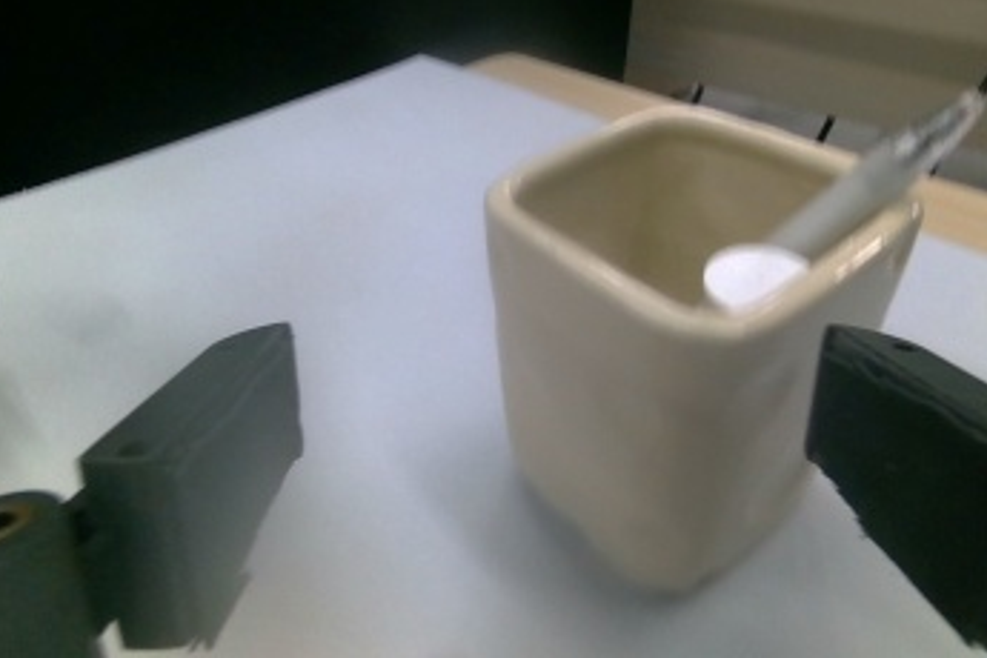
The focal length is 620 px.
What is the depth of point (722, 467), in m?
0.137
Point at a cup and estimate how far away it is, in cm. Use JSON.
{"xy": [636, 401], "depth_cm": 12.9}
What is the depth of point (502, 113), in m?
0.460
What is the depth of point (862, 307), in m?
0.134
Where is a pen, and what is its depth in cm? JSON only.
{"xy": [862, 187], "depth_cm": 13.5}
